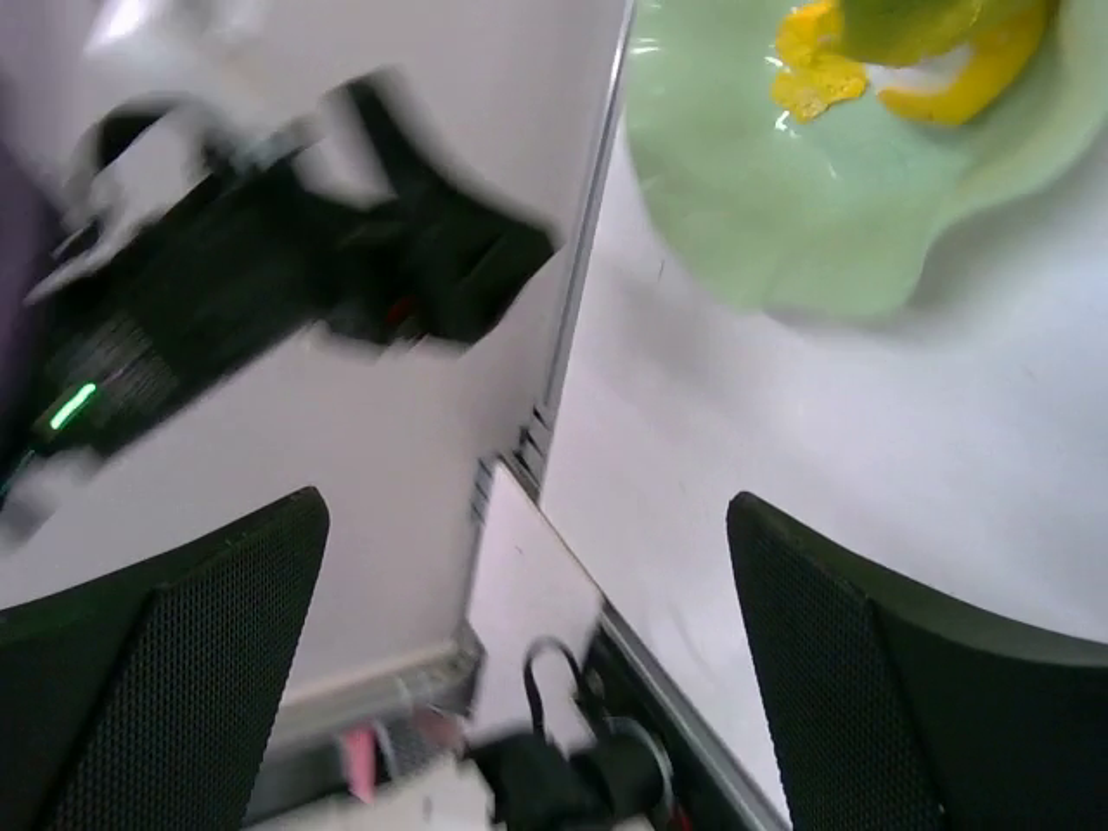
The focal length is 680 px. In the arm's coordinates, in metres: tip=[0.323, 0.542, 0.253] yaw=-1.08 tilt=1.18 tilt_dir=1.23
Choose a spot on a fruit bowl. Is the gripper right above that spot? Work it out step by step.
Fruit bowl: pixel (821, 215)
Spot straight below the gripper: (1031, 430)
Error right in the image ~ -0.091 m
Error up in the image ~ 0.093 m
Image right, in the arm's axes = (cos(yaw), sin(yaw)) = (cos(-1.08), sin(-1.08)) = (0.471, -0.882)
Image up, in the arm's axes = (-sin(yaw), cos(yaw)) = (0.882, 0.471)
Move = error right * image right + error up * image up = -0.091 * (0.471, -0.882) + 0.093 * (0.882, 0.471) = (0.039, 0.124) m
Target = tip + move = (0.323, 0.542) + (0.039, 0.124) = (0.362, 0.666) m
Distance to move = sqrt(0.039**2 + 0.124**2) = 0.130 m
Lined up (within 0.02 m)? 0.130 >= 0.02, so no
